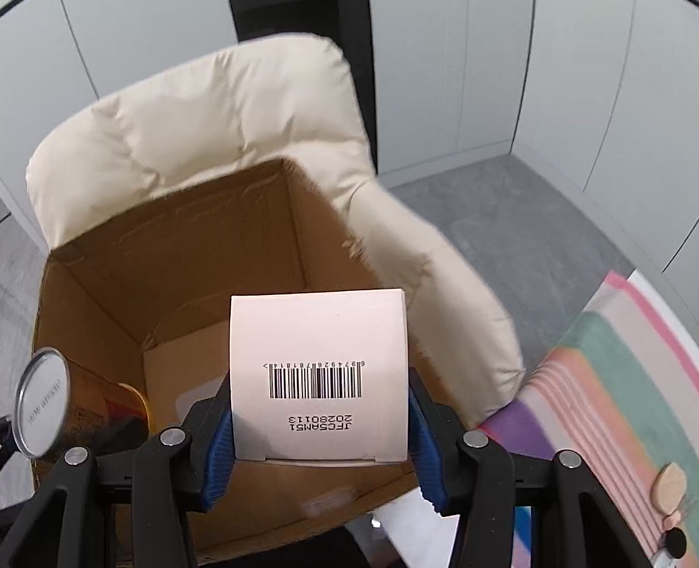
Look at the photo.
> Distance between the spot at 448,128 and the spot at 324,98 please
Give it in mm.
917 mm
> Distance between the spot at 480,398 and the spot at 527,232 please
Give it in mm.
969 mm
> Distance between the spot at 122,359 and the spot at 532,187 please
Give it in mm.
1484 mm
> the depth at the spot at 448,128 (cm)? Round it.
116 cm
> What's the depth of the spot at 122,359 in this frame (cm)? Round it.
34 cm
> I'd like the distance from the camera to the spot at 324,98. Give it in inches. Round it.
16 in
